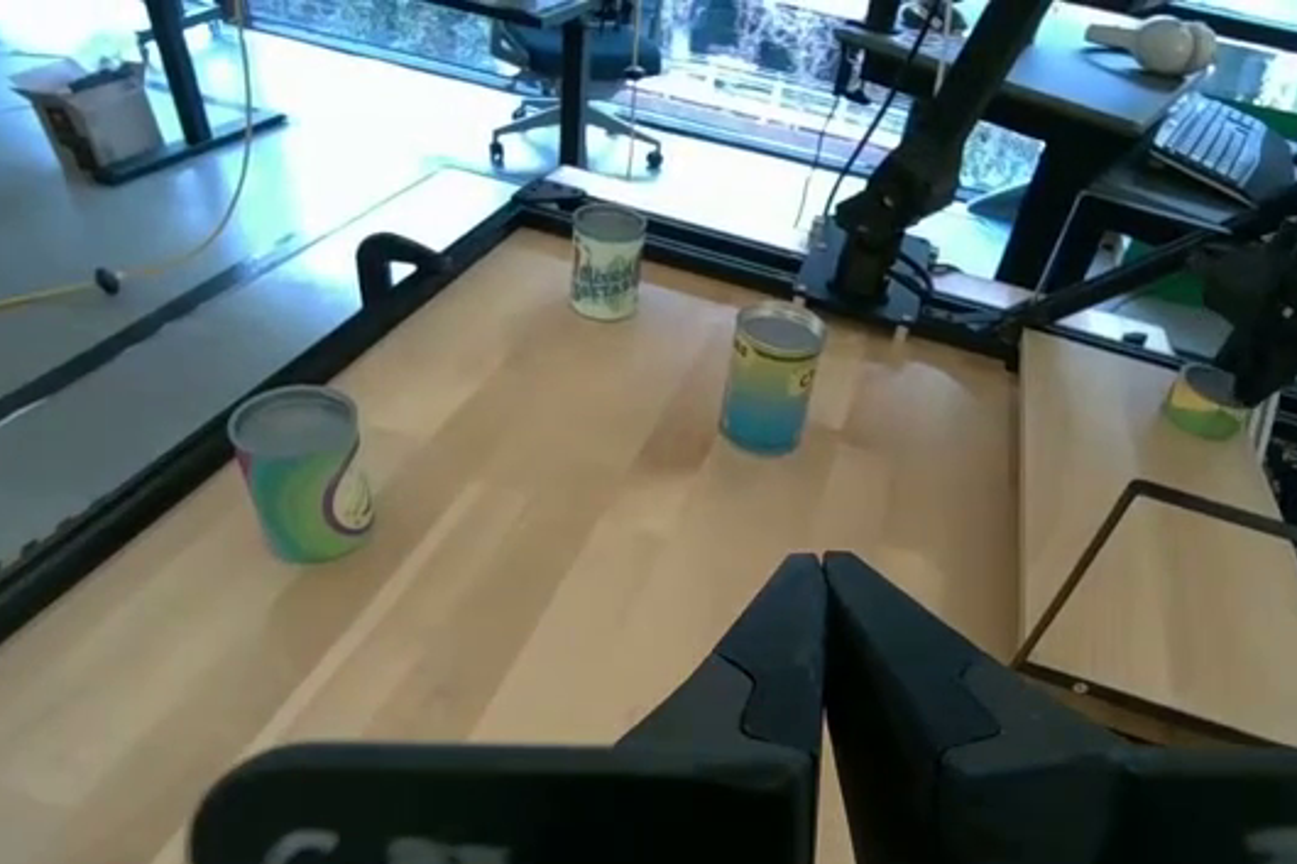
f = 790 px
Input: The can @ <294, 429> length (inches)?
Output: around 4.0 inches
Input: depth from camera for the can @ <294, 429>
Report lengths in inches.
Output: around 17.4 inches
